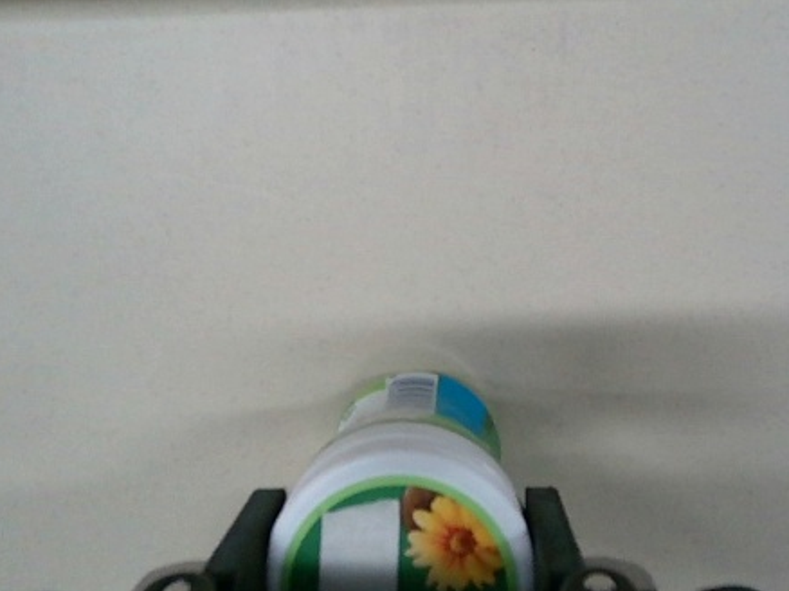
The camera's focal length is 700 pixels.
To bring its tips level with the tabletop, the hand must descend 0.063 metres.
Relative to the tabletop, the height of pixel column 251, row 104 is 0.000 metres.
